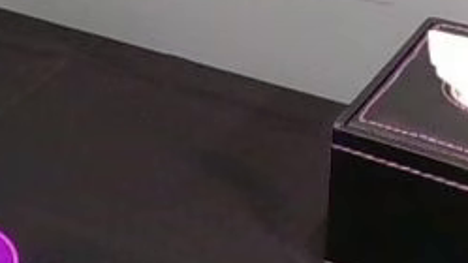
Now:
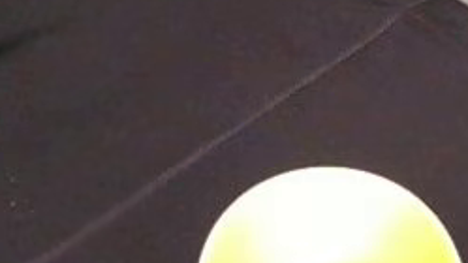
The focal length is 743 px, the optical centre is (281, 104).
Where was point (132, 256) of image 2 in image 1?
out of view
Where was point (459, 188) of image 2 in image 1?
[119, 163]
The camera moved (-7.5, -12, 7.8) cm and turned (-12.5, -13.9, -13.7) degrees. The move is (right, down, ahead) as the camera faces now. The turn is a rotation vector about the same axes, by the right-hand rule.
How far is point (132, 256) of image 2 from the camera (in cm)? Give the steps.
Same point in image 1: out of view, so can't triangulate
Depth: about 35.3 cm
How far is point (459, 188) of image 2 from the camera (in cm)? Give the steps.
Same point in image 1: (119, 163)
Lens distortion: small
With the camera's turn undone = (119, 163) rotated by (12.5, 13.9, 13.7) degrees = (310, -17)
Disparity in y = -17 - 188 = -205 px
Pixels from centre = -17 - 104 = -121 px
Depth = (focal length * move down - pixels from centre * move ahead) / disparity = (743 * (-12) - (-121) * 7.8) / (-205) = (-8916 - (-943.8)) / (-205) = -7972.2 / (-205) = 38.9 cm
